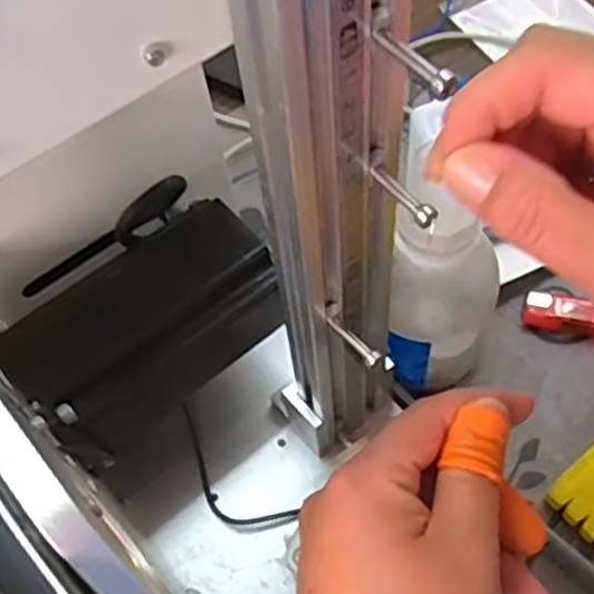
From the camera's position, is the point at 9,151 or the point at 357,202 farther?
the point at 9,151

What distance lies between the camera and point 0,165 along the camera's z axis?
0.867ft

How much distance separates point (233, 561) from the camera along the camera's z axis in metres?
0.370

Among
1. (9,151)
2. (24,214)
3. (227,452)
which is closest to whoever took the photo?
(9,151)

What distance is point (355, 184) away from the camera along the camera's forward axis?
0.232 m

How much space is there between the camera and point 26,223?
33.6 cm

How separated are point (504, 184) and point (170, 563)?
24.9 cm

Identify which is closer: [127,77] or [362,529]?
[362,529]

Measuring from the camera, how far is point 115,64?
26.9cm

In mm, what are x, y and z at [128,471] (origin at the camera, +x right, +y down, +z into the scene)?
(-82, 87, 387)

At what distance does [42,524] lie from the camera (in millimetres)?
194

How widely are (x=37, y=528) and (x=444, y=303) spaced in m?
0.215

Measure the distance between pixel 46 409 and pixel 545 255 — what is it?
19.4 centimetres

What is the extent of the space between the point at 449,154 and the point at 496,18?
16.05 inches

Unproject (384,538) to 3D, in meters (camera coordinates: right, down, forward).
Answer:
(0.027, 0.075, 0.237)

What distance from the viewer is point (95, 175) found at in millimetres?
338

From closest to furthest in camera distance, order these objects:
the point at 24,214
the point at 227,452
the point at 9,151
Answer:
1. the point at 9,151
2. the point at 24,214
3. the point at 227,452

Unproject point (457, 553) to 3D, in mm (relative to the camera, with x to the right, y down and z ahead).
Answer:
(51, 82, 241)

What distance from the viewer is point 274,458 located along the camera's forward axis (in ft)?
1.298

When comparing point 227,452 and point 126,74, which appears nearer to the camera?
point 126,74

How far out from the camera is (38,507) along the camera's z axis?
19.6 centimetres

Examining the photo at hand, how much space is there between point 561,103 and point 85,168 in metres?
0.201

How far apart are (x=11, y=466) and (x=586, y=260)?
0.162m
